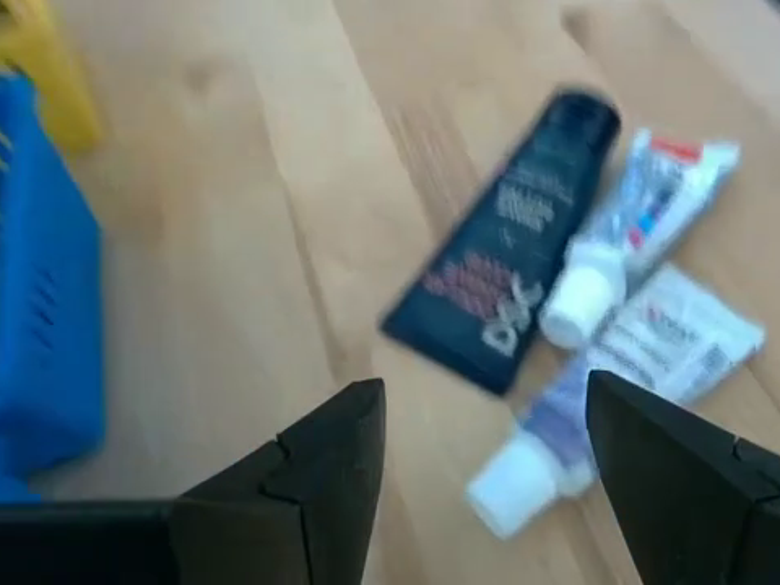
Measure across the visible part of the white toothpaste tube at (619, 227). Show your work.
Actual size ≈ 2.4 cm
Opposite edges: (595, 212), (662, 255)
Size in pixels = √((662 - 595)² + (255 - 212)²) = 80 px
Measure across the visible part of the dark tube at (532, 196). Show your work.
Actual size ≈ 10.2 cm
Opposite edges: (441, 362), (588, 95)
Size in pixels = √((588 - 441)² + (362 - 95)²) = 305 px
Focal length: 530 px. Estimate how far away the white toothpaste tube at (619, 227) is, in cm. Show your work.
Depth = focal length · actual size / size in pixels = 530 · 2.4 / 80 = 15.9 cm
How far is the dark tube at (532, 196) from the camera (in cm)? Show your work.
Depth = focal length · actual size / size in pixels = 530 · 10.2 / 305 = 17.7 cm
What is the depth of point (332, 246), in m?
0.19
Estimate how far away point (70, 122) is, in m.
0.21
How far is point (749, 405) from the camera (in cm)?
15.0
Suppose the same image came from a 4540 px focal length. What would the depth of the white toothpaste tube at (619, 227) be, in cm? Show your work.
Depth = focal length · actual size / size in pixels = 4540 · 2.4 / 80 = 136.2 cm
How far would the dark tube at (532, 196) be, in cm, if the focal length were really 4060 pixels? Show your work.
Depth = focal length · actual size / size in pixels = 4060 · 10.2 / 305 = 135.8 cm
